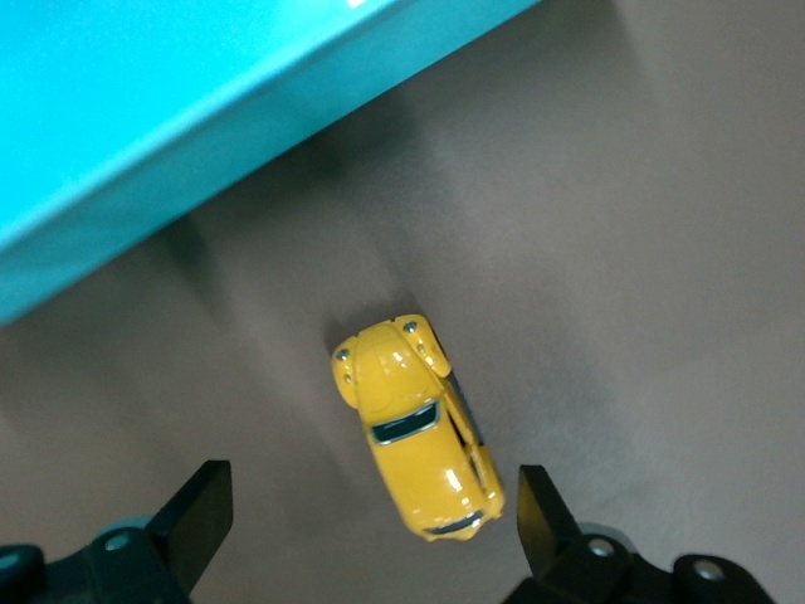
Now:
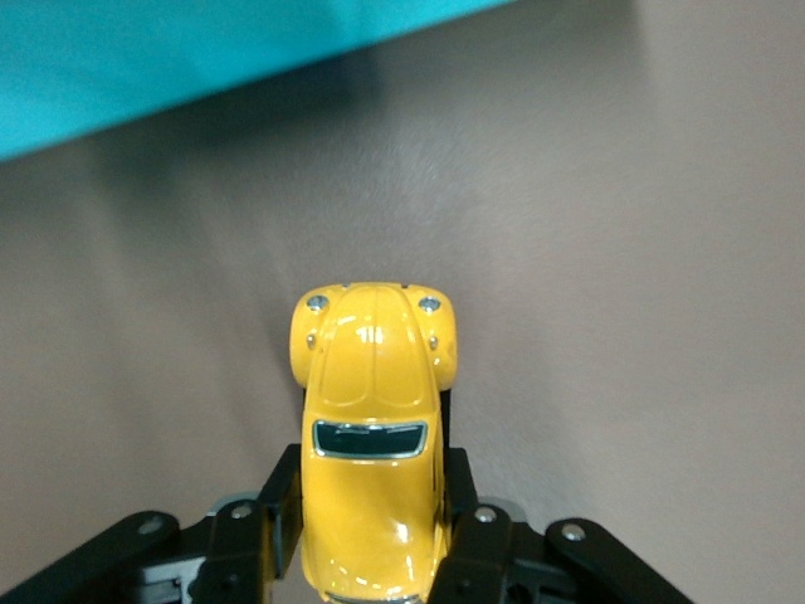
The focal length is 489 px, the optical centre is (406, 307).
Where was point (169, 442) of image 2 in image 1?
[283, 467]
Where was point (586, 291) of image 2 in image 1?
[618, 267]
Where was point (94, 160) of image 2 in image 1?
[169, 246]
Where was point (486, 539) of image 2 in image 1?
on the gripper
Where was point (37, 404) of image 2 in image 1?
[169, 457]
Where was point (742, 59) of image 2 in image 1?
[727, 24]
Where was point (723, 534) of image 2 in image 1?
[783, 453]
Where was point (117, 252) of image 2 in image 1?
[205, 319]
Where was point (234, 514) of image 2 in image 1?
on the gripper
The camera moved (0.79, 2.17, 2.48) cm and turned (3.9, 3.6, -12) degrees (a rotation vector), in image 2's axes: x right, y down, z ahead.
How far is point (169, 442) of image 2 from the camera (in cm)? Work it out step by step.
Same point in image 1: (283, 467)
Lens distortion: small
Without the rotation = (283, 467) rotated by (-3.9, -3.6, 12) degrees = (211, 474)
Shift in x = 211 − 169 = 42 px
Pixels from centre = 211 − 406 = -195 px
Depth = (focal length × move right − pixels from centre × move ahead) / shift = (489 × 0.79 − (-195) × 2.48) / 42 = (386.31 − (-483.6)) / 42 = 869.91 / 42 = 20.7 cm
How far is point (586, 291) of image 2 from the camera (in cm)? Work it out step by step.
Same point in image 1: (618, 267)
Lens distortion: small
Without the rotation = (618, 267) rotated by (-3.9, -3.6, 12) degrees = (583, 341)
Shift in y = 341 − 291 = 50 px
Pixels from centre = 341 − 307 = 34 px
Depth = (focal length × move down − pixels from centre × move ahead) / shift = (489 × 2.17 − 34 × 2.48) / 50 = (1061.13 − 84.32) / 50 = 976.81 / 50 = 19.5 cm
